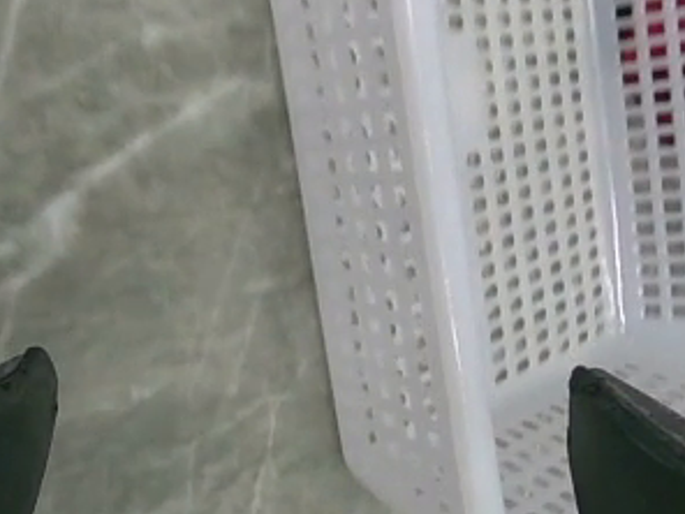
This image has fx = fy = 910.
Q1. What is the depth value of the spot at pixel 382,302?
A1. 27.9 cm

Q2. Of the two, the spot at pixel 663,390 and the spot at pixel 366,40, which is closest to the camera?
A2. the spot at pixel 366,40

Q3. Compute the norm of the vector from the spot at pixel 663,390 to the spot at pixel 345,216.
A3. 20.5 cm

